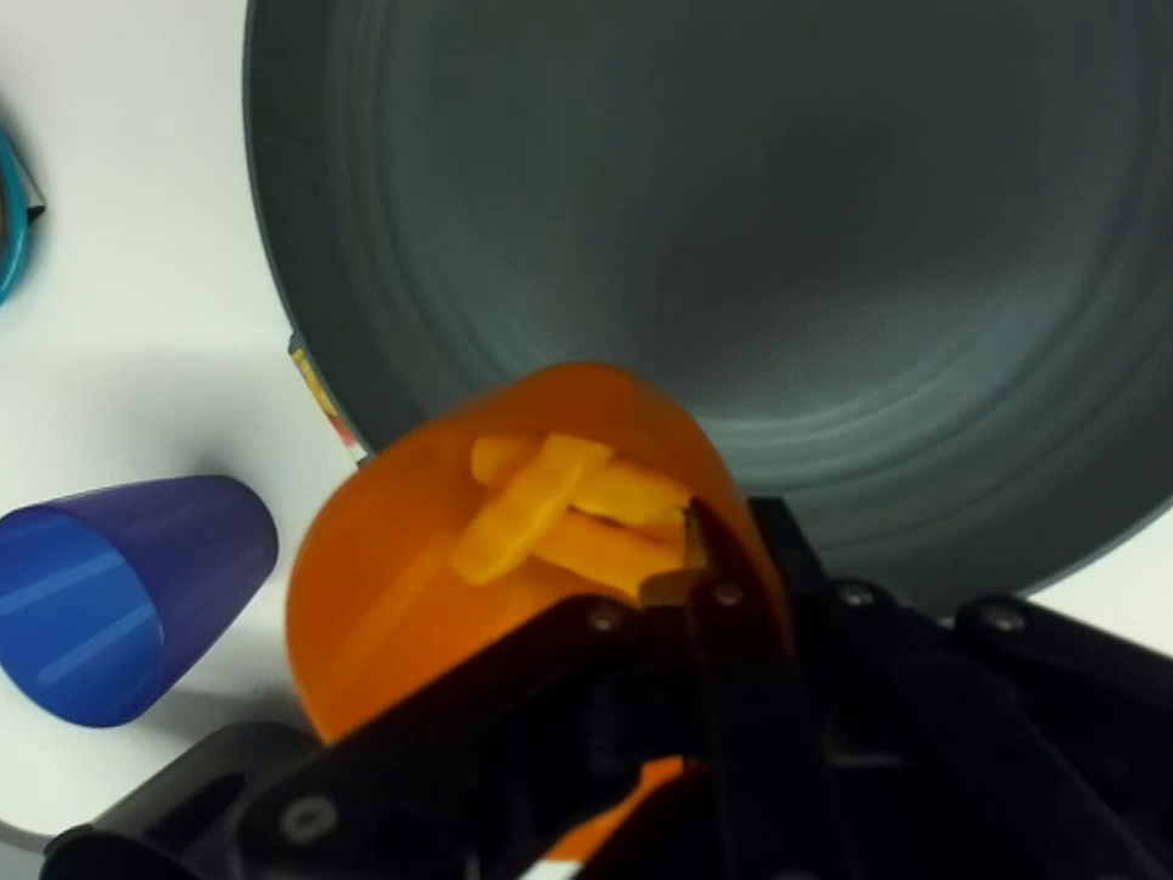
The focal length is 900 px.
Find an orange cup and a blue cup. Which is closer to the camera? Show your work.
Orange cup: at (389, 619), depth ≈ 17.6 cm
Blue cup: at (102, 631), depth ≈ 33.4 cm
Comparison: 17.6 < 33.4
Answer: orange cup
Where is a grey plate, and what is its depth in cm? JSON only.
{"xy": [942, 227], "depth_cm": 23.5}
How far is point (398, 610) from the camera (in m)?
0.177
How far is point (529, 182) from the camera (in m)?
0.263
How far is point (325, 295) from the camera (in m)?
0.258
